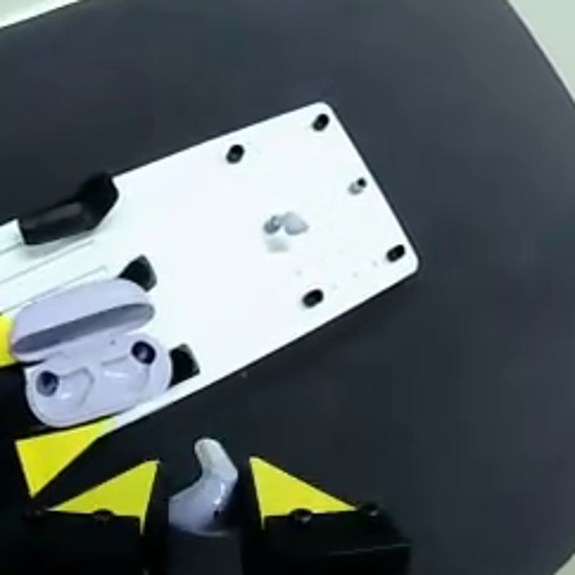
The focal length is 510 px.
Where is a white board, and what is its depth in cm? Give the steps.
Position in the image: (236, 283)
Opposite edges: (153, 164), (246, 367)
Span in the image = √((246 − 153)² + (367 − 164)²) = 223 px
Physical span ≈ 15.9 cm
Distance from the camera = focal length × physical span / span in the image = 510 × 15.9 / 223 = 36.4 cm
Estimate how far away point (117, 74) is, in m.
0.375
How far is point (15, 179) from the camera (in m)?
0.339
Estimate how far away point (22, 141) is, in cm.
34.7
